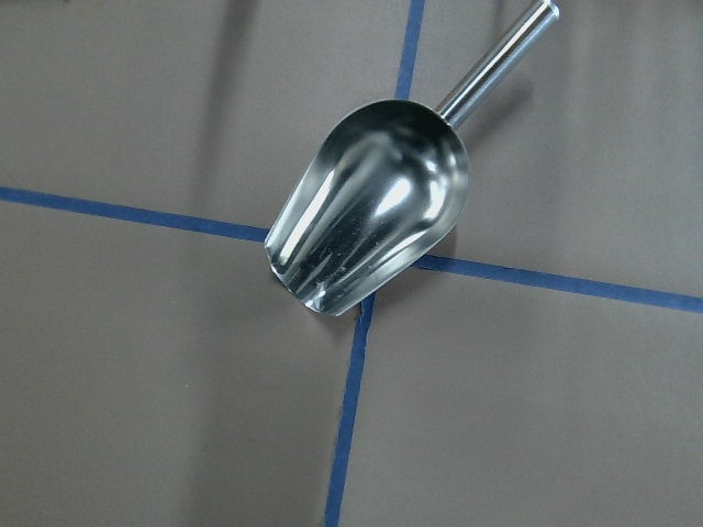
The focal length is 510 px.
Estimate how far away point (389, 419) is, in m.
0.338
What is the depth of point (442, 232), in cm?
31.7
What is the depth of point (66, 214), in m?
0.365
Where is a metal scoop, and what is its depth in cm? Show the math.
Position in the image: (381, 192)
Edge pixels: (376, 102), (467, 193)
Span in pixels = √((467 − 376)² + (193 − 102)²) = 129 px
Actual span ≈ 8.0 cm
Distance = focal length × actual span / span in pixels = 510 × 8.0 / 129 = 31.6 cm
